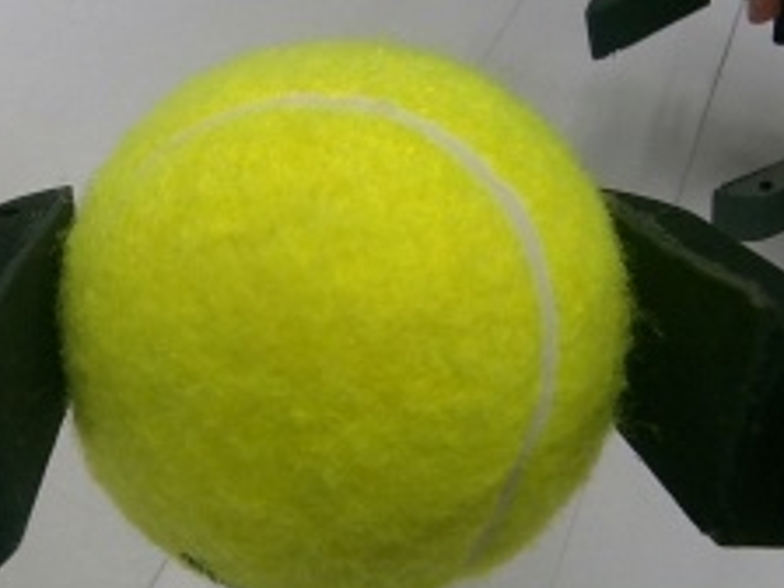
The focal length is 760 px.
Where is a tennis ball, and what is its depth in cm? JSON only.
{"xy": [344, 320], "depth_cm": 7.5}
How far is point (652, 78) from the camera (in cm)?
33.8
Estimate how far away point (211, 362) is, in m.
0.079
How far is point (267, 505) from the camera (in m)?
0.081
